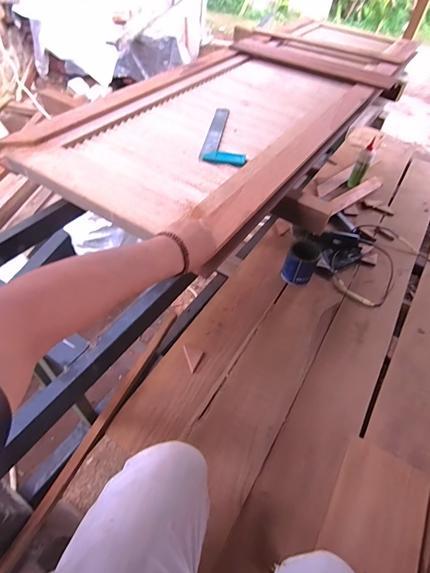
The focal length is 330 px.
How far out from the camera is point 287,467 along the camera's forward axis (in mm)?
802

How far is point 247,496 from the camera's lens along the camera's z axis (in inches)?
29.74

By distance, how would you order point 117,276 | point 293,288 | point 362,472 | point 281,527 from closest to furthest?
point 117,276 < point 281,527 < point 362,472 < point 293,288

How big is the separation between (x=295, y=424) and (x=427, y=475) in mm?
327

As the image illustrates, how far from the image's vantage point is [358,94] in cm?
100.0

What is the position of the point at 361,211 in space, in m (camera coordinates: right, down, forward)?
(0.638, -0.325, 1.430)

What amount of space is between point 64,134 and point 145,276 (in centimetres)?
58.3

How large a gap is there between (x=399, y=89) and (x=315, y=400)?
1.154 m

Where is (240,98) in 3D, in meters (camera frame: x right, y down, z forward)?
(0.077, -0.573, 1.003)

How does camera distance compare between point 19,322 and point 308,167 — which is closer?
point 19,322

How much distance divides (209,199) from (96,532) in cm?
58.0

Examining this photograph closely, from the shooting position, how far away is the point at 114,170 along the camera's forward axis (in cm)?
72.8

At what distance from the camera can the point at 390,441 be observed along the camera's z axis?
851mm

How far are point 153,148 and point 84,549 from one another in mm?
779

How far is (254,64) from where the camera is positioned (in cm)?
115.1

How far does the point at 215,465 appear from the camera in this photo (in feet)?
2.609

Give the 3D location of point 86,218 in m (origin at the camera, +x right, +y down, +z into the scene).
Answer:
(-0.616, -0.328, 1.577)

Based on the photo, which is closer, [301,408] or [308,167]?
[308,167]

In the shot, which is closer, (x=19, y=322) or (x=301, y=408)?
(x=19, y=322)

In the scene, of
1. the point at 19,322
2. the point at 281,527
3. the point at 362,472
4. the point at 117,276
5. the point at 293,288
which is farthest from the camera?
the point at 293,288

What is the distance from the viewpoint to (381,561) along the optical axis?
675mm

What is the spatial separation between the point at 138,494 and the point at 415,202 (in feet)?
5.177

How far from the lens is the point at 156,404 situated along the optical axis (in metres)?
0.889
